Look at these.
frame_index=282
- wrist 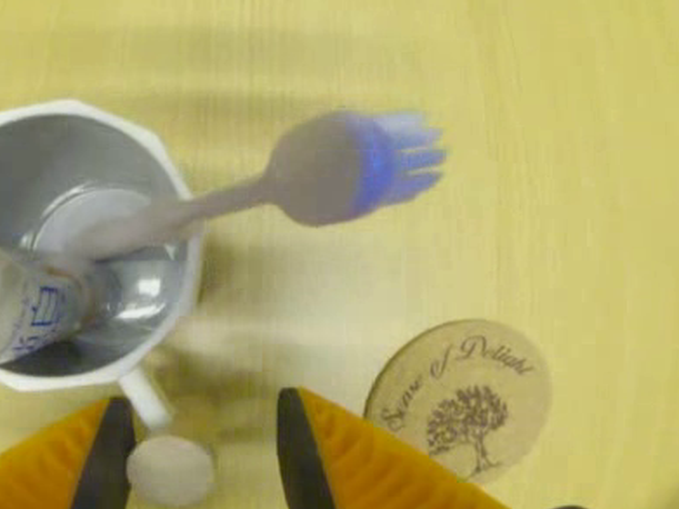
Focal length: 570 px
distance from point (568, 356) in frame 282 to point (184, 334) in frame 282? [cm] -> 20.0 cm
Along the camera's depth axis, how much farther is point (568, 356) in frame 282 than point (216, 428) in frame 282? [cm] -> 3.8 cm
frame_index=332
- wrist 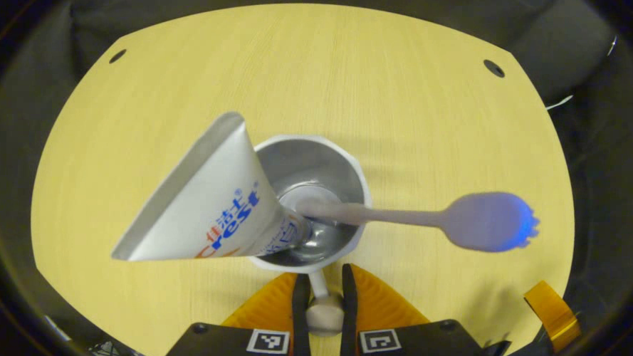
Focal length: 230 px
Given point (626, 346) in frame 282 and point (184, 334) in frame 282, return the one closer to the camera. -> point (184, 334) in frame 282
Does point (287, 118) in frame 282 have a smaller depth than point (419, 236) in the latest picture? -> no
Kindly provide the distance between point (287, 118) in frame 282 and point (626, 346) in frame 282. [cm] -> 23.8 cm
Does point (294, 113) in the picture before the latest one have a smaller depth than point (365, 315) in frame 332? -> no
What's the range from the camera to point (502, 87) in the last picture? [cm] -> 29.8 cm
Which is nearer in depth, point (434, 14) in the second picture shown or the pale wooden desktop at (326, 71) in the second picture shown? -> the pale wooden desktop at (326, 71) in the second picture shown
